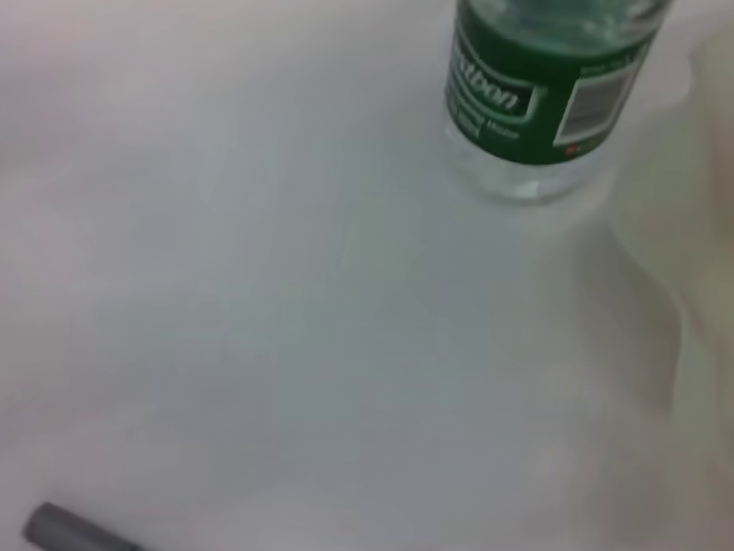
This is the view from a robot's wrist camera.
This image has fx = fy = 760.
> distance camera the spot at pixel (103, 269)
1) 0.399 meters 2) 0.270 meters
2) 0.270 meters
> Okay, how far behind the spot at pixel (602, 518) does the spot at pixel (393, 249) sit?
1) 0.023 meters 2) 0.073 meters 3) 0.128 meters 4) 0.041 meters
4) 0.041 meters
> Any idea how far the spot at pixel (283, 164) is from the spot at pixel (399, 310)?
1) 0.074 meters 2) 0.126 meters
1) 0.074 meters
> How much further away from here is the spot at pixel (285, 64) than the spot at pixel (399, 310)?
1) 0.048 meters 2) 0.094 meters
1) 0.048 meters
> What distance is the spot at pixel (283, 164) from the camera at?
1) 0.702 meters 2) 1.094 meters 3) 0.451 meters 4) 0.290 meters
4) 0.290 meters
> Estimate the camera's range to the spot at pixel (321, 139).
1) 0.861 meters 2) 0.172 meters 3) 0.294 meters 4) 0.504 meters
3) 0.294 meters
> Let me check the distance from the spot at pixel (393, 249) to the spot at pixel (103, 269).
1) 0.048 meters 2) 0.102 meters
2) 0.102 meters
